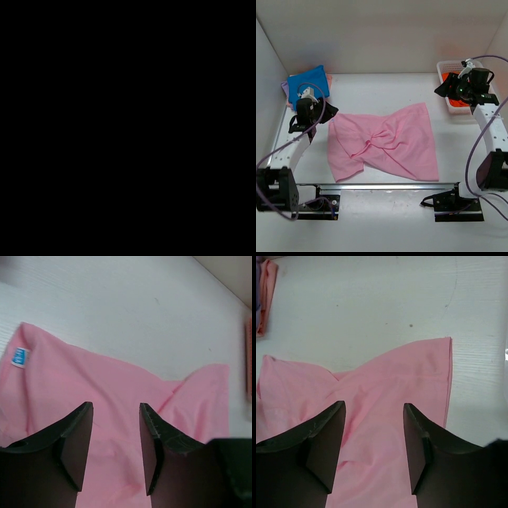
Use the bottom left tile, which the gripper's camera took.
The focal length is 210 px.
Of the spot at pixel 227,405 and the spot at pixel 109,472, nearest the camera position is the spot at pixel 109,472.
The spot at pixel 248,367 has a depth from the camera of 0.636m.
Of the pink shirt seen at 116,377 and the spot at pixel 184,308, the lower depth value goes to the pink shirt seen at 116,377.
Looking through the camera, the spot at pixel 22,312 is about 0.264m away.
